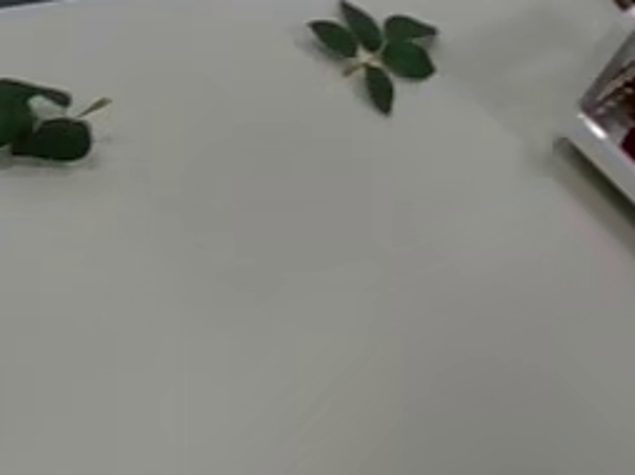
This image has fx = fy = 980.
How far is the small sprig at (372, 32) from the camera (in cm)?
81.5
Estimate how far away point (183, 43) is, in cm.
66.4
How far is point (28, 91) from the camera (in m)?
0.530
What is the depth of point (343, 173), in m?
0.669
